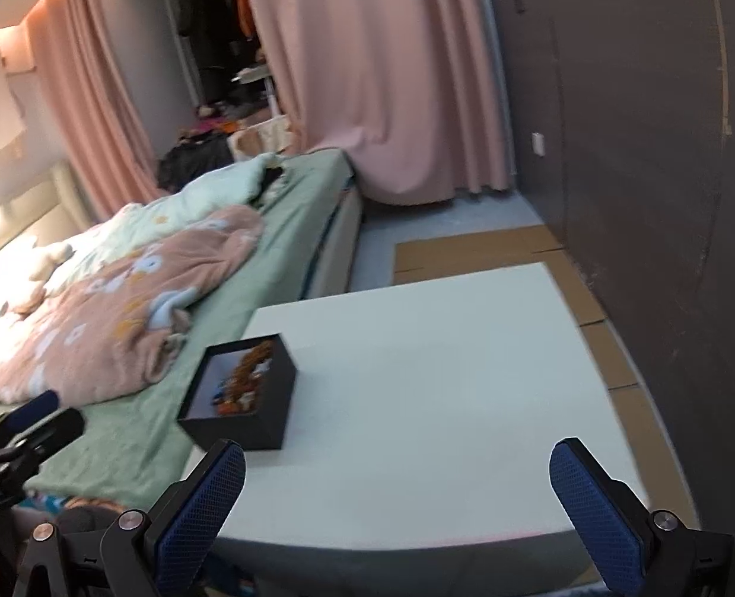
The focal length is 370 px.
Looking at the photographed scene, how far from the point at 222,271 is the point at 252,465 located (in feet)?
1.57

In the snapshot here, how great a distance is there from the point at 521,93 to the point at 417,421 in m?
1.53

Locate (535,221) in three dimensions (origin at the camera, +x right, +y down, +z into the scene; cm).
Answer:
(74.7, -36.3, 150.0)

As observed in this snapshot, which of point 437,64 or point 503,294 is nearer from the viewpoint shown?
point 503,294

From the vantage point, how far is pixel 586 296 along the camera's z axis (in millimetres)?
1021

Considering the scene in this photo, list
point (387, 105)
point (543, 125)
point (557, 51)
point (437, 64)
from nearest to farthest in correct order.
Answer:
point (557, 51) → point (543, 125) → point (437, 64) → point (387, 105)

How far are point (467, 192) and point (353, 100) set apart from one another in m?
0.78

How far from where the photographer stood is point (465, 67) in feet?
4.58

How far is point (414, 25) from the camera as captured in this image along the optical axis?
1280 mm

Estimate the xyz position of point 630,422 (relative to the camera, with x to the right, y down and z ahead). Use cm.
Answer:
(59.9, 27.0, 63.9)

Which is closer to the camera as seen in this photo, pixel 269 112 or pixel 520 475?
pixel 520 475

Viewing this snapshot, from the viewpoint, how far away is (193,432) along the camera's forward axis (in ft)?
1.08

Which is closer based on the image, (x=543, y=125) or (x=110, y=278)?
(x=110, y=278)

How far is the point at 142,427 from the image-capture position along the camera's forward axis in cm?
41.6

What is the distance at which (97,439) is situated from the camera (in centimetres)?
42.3

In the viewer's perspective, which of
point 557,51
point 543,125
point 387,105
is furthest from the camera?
point 387,105

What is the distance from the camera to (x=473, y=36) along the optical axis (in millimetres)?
1302

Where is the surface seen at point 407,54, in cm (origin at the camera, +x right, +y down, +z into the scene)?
(15.2, -110.4, 137.4)

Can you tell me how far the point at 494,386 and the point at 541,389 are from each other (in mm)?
47

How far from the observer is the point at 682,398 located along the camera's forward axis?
1.727 ft

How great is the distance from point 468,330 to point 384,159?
4.664 ft

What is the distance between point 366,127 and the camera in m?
1.63

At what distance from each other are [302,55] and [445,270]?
1.18m
